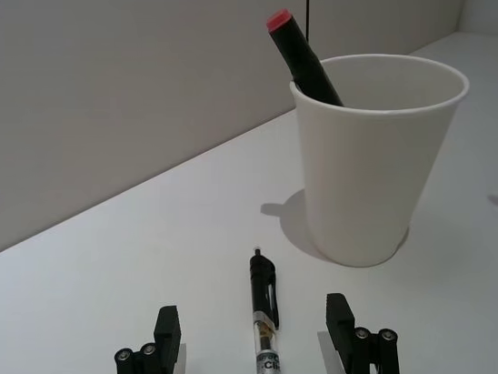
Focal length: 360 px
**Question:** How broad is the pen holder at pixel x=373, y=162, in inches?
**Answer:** 3.0in or so.

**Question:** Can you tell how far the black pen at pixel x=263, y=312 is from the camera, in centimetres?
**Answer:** Roughly 19.6cm from the viewpoint.

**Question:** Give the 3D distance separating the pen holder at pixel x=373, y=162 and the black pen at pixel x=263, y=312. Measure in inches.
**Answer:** ~3.9in

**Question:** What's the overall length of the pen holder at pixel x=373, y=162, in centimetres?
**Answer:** Somewhere around 12.5cm.

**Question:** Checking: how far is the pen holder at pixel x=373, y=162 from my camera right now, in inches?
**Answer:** I'd estimate 6.9in.

